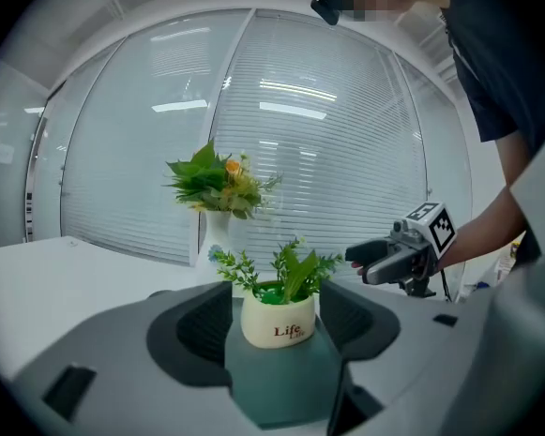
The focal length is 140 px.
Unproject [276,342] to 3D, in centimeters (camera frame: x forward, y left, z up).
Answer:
(16.5, -0.4, -18.1)

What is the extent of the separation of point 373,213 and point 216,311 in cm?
61.5

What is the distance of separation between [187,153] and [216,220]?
0.32 metres

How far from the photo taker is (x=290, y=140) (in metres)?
0.46

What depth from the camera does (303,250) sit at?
481 mm

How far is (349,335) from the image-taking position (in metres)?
0.05

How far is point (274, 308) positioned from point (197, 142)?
52.5 cm

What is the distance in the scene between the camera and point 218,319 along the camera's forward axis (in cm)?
6.7

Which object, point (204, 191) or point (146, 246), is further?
point (146, 246)

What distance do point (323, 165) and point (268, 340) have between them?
1.680ft

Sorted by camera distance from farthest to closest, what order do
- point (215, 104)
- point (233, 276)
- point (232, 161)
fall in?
point (215, 104) → point (232, 161) → point (233, 276)

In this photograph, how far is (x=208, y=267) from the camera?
27.0cm

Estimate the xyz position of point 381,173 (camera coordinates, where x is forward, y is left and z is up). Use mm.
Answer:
(486, -457, 186)

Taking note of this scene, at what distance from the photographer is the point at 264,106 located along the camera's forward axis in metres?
0.44

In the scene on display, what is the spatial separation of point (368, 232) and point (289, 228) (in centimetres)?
32.5

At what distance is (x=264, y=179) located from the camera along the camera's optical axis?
0.46 metres

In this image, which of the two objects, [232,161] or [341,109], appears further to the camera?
[341,109]

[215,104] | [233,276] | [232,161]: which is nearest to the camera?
[233,276]

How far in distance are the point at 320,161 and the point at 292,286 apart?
1.425 feet

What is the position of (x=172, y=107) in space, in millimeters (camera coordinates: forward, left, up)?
(397, 396, 431)

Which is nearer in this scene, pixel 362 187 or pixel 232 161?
pixel 232 161

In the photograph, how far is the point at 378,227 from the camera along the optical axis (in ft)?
1.63

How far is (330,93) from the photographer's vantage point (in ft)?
1.49
